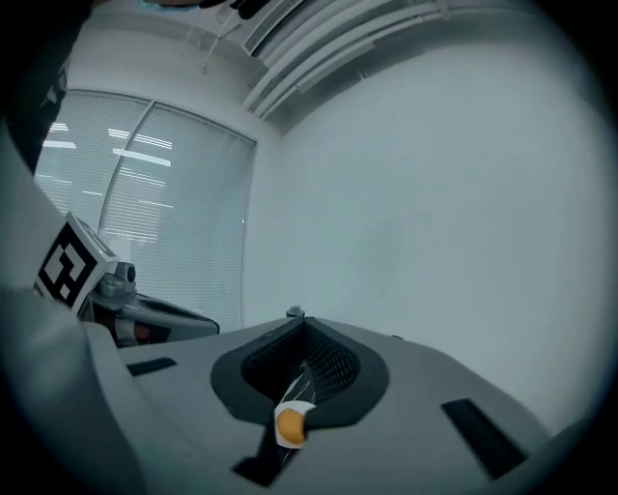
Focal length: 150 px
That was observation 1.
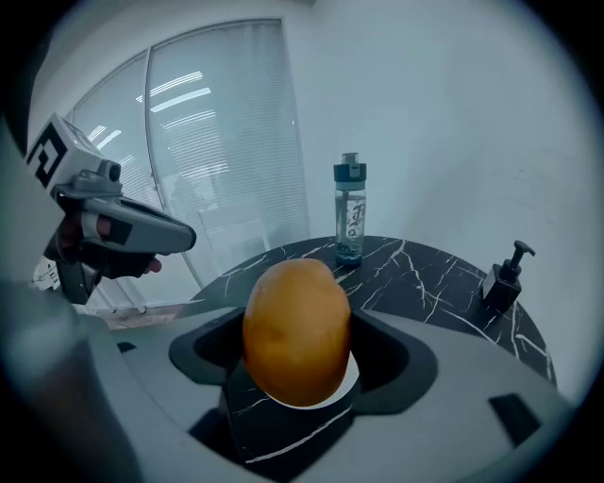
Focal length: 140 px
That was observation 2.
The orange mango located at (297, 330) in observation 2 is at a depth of 2.7 inches.
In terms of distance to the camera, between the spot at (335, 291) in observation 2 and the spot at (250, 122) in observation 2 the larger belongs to the spot at (250, 122) in observation 2.
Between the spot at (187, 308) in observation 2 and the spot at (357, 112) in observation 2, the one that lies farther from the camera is the spot at (357, 112) in observation 2.
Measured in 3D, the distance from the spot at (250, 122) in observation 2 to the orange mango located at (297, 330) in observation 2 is 47.2 inches.
